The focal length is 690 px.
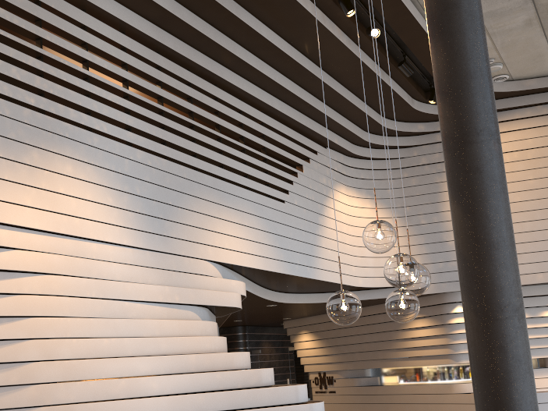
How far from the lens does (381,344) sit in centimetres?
1399

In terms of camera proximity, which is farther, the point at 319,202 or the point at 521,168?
the point at 521,168

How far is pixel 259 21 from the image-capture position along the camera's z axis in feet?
27.9

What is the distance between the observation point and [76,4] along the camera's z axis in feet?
22.1

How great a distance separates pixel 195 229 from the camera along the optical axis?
25.3 ft

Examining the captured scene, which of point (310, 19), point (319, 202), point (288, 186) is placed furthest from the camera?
point (319, 202)

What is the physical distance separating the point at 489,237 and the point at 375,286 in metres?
7.83

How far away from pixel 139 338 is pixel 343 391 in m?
9.67

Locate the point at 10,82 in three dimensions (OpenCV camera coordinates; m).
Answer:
(-2.24, -1.04, 5.79)

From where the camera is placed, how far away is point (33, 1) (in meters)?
6.28

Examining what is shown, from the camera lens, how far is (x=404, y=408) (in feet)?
44.5

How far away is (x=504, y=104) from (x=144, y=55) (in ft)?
23.7

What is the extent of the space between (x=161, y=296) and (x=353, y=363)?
8745mm

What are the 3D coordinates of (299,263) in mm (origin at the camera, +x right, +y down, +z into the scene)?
(372, 853, 9996)

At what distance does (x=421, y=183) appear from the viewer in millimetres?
12679

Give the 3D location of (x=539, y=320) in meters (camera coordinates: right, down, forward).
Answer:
(4.72, 2.05, 12.42)

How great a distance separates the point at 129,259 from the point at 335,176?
19.4ft

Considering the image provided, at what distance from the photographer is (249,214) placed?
8.91m

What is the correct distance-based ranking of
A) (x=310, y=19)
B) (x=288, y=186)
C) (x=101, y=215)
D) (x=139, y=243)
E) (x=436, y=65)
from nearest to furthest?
(x=436, y=65) → (x=101, y=215) → (x=139, y=243) → (x=310, y=19) → (x=288, y=186)

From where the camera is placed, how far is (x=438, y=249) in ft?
40.5

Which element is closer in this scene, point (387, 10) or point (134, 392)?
point (134, 392)

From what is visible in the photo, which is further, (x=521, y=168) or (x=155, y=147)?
(x=521, y=168)

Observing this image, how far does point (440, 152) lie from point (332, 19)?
14.8ft
